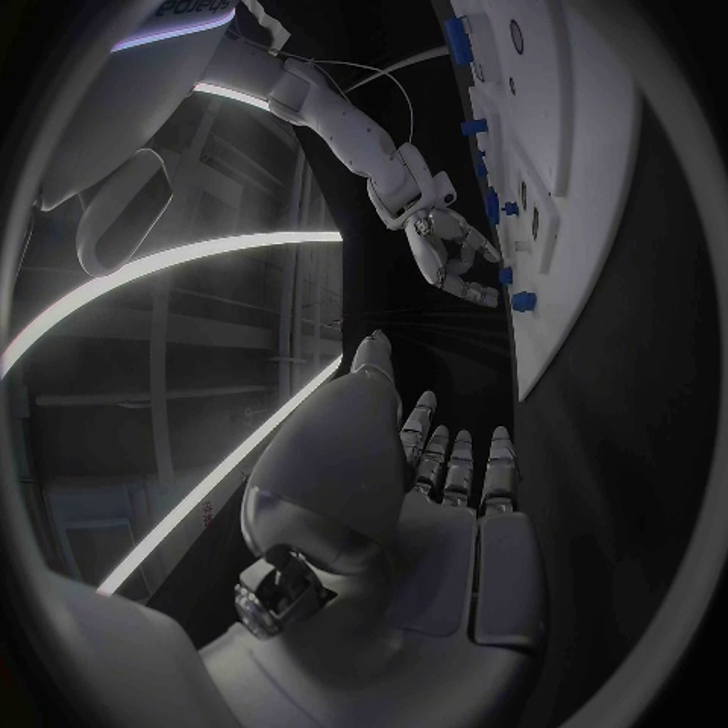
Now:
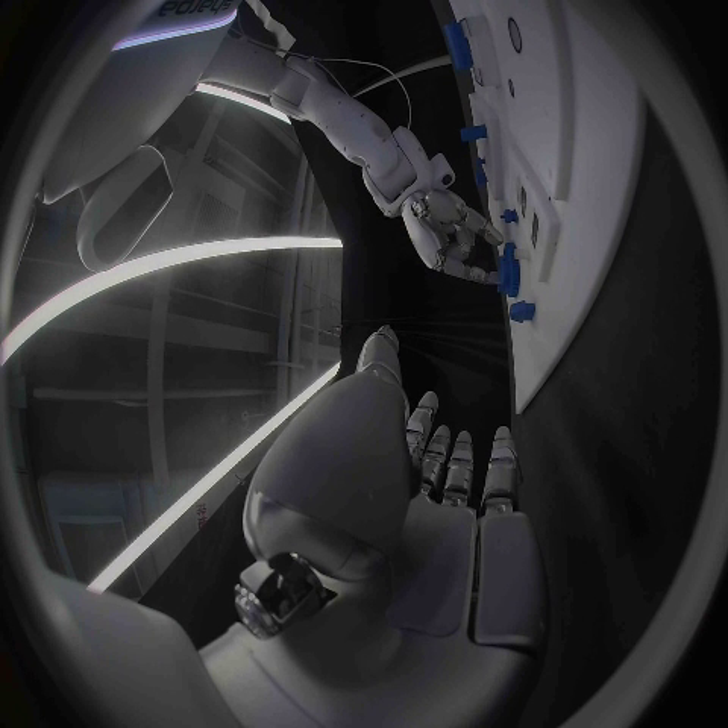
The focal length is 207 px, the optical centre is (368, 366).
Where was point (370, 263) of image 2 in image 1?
[370, 256]
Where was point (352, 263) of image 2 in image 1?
[352, 255]
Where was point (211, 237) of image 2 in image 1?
[210, 235]
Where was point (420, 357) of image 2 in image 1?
[422, 348]
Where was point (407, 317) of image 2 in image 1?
[408, 309]
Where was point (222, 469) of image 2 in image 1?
[226, 466]
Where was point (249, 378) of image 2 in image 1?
[251, 374]
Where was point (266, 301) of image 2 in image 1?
[266, 297]
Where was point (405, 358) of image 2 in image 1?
[407, 350]
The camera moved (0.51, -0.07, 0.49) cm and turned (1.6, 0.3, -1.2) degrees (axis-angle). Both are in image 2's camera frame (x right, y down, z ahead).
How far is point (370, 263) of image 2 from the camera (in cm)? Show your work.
Match in image 1: (370, 256)
Lens distortion: too large to triangulate
Estimated depth ≈ 147.4 cm
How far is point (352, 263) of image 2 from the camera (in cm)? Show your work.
Match in image 1: (352, 255)
Lens distortion: too large to triangulate
Estimated depth ≈ 158.6 cm
